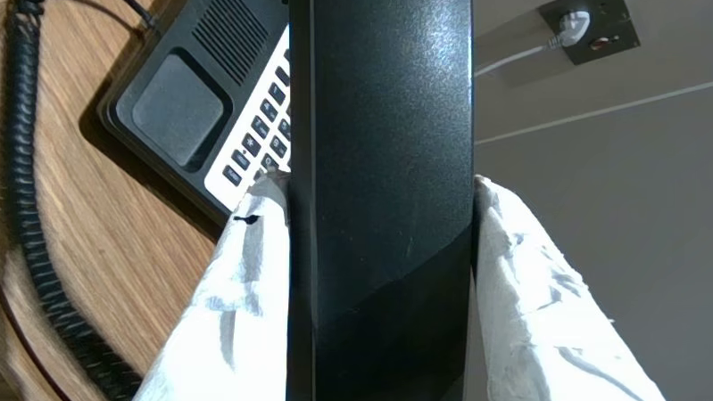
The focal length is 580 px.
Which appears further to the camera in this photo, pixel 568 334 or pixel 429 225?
pixel 429 225

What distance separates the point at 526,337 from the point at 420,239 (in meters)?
0.039

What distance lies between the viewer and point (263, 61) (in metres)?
0.399

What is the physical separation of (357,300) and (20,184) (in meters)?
0.218

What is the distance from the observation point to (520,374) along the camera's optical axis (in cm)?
9.3

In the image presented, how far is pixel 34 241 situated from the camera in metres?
0.270

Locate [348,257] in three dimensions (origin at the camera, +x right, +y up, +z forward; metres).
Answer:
(-0.002, -0.012, 0.124)

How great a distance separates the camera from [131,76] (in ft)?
1.049

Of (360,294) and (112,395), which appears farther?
(112,395)

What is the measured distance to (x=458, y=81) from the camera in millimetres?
129

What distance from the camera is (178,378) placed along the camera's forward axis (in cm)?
8.3

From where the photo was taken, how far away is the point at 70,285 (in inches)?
11.47

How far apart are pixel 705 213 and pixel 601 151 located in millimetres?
182

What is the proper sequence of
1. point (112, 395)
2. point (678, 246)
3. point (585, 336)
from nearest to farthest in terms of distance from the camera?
point (585, 336) < point (112, 395) < point (678, 246)

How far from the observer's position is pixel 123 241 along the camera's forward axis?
0.324 metres

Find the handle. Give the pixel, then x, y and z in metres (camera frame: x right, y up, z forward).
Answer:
(377,117), at (0.004, 0.018, 0.125)

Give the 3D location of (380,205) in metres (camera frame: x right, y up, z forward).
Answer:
(0.005, -0.001, 0.125)

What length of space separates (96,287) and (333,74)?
237mm
